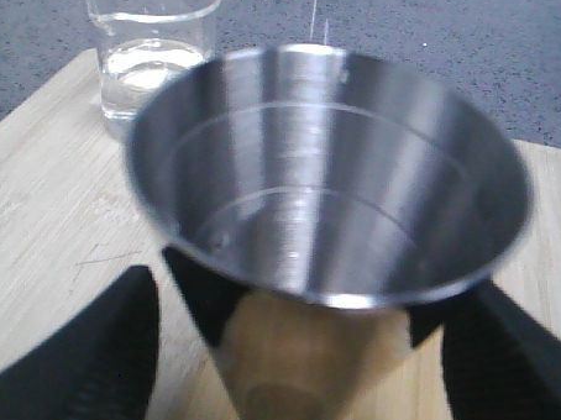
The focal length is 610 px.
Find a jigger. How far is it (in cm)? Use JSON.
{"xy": [329, 195], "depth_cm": 10.3}
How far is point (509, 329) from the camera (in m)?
0.083
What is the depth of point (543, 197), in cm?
25.9
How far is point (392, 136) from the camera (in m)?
0.096
